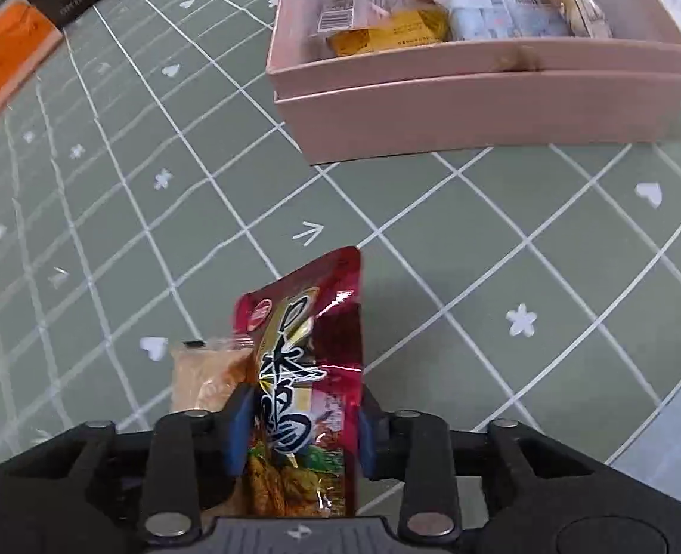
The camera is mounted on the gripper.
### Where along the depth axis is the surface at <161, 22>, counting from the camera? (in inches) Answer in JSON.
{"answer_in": 13.2}

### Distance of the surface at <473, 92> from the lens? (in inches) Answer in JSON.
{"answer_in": 6.6}

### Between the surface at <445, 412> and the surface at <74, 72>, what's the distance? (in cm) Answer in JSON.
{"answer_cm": 43.7}

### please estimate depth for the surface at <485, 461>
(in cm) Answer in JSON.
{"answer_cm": 8.4}

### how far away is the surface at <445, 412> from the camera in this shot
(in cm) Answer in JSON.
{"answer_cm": 16.8}

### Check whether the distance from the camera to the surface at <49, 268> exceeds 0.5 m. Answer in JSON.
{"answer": false}

